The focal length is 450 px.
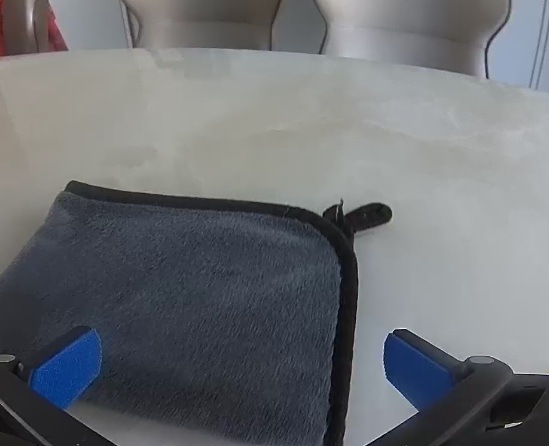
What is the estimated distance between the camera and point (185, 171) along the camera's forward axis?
31.4 cm

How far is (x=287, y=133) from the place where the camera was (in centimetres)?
34.6

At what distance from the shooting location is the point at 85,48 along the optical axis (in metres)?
1.37

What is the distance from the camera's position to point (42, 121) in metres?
0.39

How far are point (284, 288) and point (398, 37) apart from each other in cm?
84.1

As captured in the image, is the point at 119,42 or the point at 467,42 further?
the point at 119,42

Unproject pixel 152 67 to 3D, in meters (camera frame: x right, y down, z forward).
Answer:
(-0.132, -0.173, 0.463)

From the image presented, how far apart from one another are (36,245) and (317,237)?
15.6cm

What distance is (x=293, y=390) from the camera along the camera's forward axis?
17.0 centimetres

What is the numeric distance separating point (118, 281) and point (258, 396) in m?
0.09

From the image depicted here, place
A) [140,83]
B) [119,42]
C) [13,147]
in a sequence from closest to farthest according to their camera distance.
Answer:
1. [13,147]
2. [140,83]
3. [119,42]

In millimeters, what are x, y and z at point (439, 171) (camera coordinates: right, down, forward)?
(118, -37, 305)

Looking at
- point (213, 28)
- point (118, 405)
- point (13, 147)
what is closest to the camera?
point (118, 405)

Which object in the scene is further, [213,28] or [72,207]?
[213,28]

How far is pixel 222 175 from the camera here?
0.31 metres

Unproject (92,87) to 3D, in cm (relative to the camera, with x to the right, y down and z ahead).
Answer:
(-19.2, -14.7, 43.8)

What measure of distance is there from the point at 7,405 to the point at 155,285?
5.75 inches

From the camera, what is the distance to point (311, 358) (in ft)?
0.59

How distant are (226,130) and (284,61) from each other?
145 mm

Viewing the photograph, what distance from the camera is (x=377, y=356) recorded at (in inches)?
7.98

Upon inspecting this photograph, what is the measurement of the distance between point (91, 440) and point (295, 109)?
345mm

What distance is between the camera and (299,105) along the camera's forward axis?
0.38 m

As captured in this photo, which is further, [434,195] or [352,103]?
[352,103]
